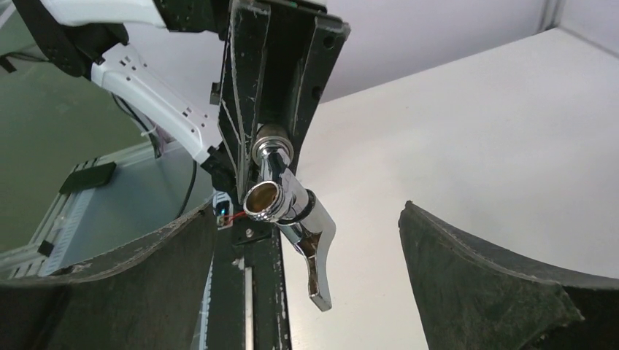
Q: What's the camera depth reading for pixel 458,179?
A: 51.3 cm
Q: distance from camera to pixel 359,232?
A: 49.5 cm
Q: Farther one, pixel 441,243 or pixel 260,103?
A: pixel 260,103
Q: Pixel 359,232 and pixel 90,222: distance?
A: 60.1 cm
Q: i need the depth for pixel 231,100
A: 22.5 cm
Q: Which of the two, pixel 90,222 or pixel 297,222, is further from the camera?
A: pixel 90,222
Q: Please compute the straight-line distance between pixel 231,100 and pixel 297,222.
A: 11.0 cm
